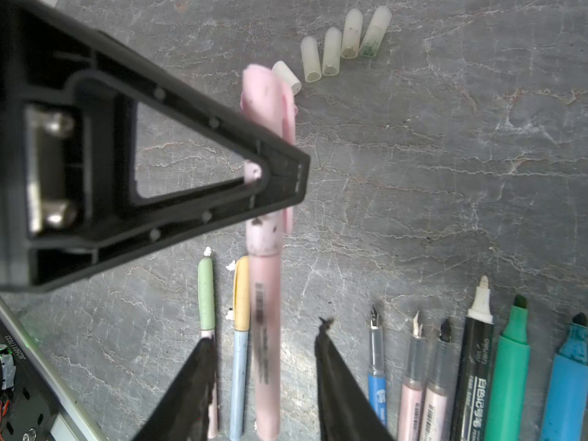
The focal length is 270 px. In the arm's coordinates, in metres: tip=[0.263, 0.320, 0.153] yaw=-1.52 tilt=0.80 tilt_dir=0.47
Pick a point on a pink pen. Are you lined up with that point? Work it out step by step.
Pink pen: at (263, 300)
Going straight down, the gripper lands at: (265, 349)
Offset right in the picture ≈ 0.002 m
Offset up in the picture ≈ 0.016 m
Picture right, in the arm's axes = (cos(yaw), sin(yaw)) = (cos(-1.52), sin(-1.52)) = (0.051, -0.999)
Picture up, in the arm's axes = (-sin(yaw), cos(yaw)) = (0.999, 0.051)
Move = offset right · picture right + offset up · picture up = 0.002 · (0.051, -0.999) + 0.016 · (0.999, 0.051) = (0.016, -0.001) m
Target = tip + move = (0.263, 0.320) + (0.016, -0.001) = (0.279, 0.319) m
Distance to move = √(0.016² + (-0.001)²) = 0.016 m
Lined up (within 0.02 m)? 0.016 < 0.02, so yes
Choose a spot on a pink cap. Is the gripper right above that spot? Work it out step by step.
Pink cap: at (263, 103)
Going straight down, the gripper lands at: (265, 349)
Offset right in the picture ≈ 0.013 m
Offset up in the picture ≈ 0.072 m
Picture right, in the arm's axes = (cos(yaw), sin(yaw)) = (cos(-1.52), sin(-1.52)) = (0.051, -0.999)
Picture up, in the arm's axes = (-sin(yaw), cos(yaw)) = (0.999, 0.051)
Move = offset right · picture right + offset up · picture up = 0.013 · (0.051, -0.999) + 0.072 · (0.999, 0.051) = (0.073, -0.009) m
Target = tip + move = (0.263, 0.320) + (0.073, -0.009) = (0.336, 0.311) m
Distance to move = √(0.073² + (-0.009)²) = 0.074 m
Lined up (within 0.02 m)? 0.074 ≥ 0.02, so no
